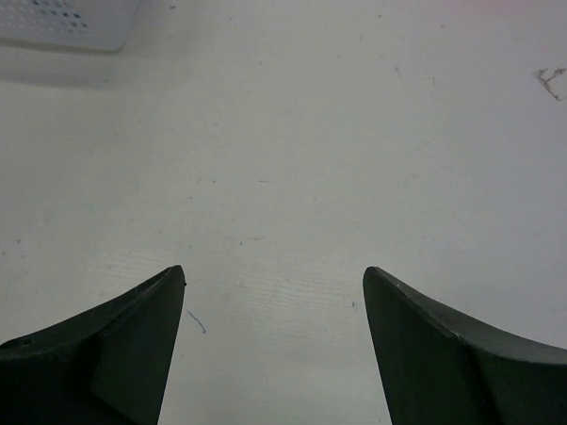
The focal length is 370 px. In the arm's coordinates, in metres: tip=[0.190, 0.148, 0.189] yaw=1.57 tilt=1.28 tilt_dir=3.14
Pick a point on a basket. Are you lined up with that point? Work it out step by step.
Basket: pixel (88, 24)
Where the gripper would land if lowered vertically: (274, 335)
Offset right in the picture ≈ -0.183 m
Offset up in the picture ≈ 0.283 m
Picture right, in the arm's axes = (cos(yaw), sin(yaw)) = (cos(1.57), sin(1.57)) = (0.001, 1.000)
Picture up, in the arm's axes = (-sin(yaw), cos(yaw)) = (-1.000, 0.001)
Move = offset right × picture right + offset up × picture up = -0.183 × (0.001, 1.000) + 0.283 × (-1.000, 0.001) = (-0.283, -0.183) m
New position = tip + move = (0.190, 0.148) + (-0.283, -0.183) = (-0.093, -0.035) m
Length of the move = √((-0.283)² + (-0.183)²) = 0.337 m
Lined up (within 0.02 m)? 0.337 ≥ 0.02, so no
